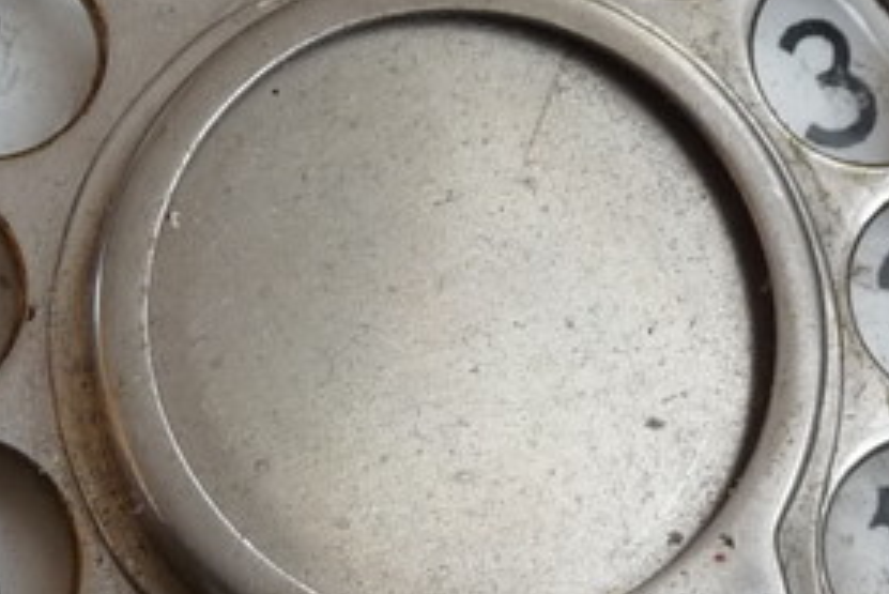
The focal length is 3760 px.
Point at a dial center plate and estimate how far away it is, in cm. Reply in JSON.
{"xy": [457, 322], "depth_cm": 20.4}
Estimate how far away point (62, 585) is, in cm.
20.8
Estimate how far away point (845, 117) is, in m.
0.222
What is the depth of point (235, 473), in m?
0.200
